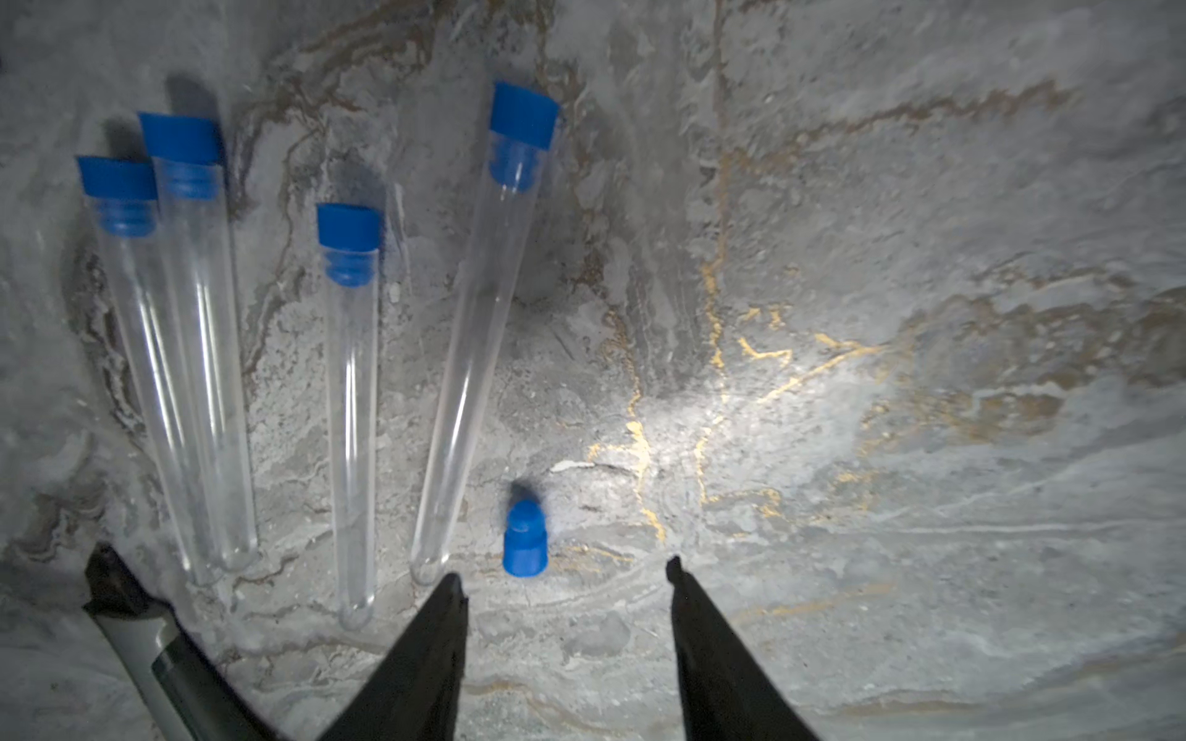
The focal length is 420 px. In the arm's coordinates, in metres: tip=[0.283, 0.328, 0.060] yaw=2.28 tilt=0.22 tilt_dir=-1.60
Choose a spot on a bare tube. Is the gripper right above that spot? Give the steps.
Bare tube: pixel (525, 112)
Spot straight below the gripper: (602, 472)
Gap right in the image ≈ -0.021 m
Gap up in the image ≈ 0.102 m
Image right, in the arm's axes = (cos(yaw), sin(yaw)) = (cos(2.28), sin(2.28)) = (-0.651, 0.759)
Image up, in the arm's axes = (-sin(yaw), cos(yaw)) = (-0.759, -0.651)
Move = gap right · image right + gap up · image up = -0.021 · (-0.651, 0.759) + 0.102 · (-0.759, -0.651) = (-0.064, -0.082) m
New position = tip + move = (0.283, 0.328) + (-0.064, -0.082) = (0.219, 0.246) m
Length of the move = √((-0.064)² + (-0.082)²) = 0.104 m
Lined up (within 0.02 m)? 0.104 ≥ 0.02, so no
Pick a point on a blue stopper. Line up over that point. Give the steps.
Blue stopper: pixel (525, 541)
Spot straight below the gripper: (602, 472)
Gap right in the image ≈ -0.025 m
Gap up in the image ≈ -0.023 m
Image right, in the arm's axes = (cos(yaw), sin(yaw)) = (cos(2.28), sin(2.28)) = (-0.651, 0.759)
Image up, in the arm's axes = (-sin(yaw), cos(yaw)) = (-0.759, -0.651)
Move = gap right · image right + gap up · image up = -0.025 · (-0.651, 0.759) + (-0.023) · (-0.759, -0.651) = (0.034, -0.004) m
New position = tip + move = (0.283, 0.328) + (0.034, -0.004) = (0.317, 0.324) m
Length of the move = √(0.034² + (-0.004)²) = 0.034 m
Lined up before moving (within 0.02 m)? 0.034 ≥ 0.02, so no
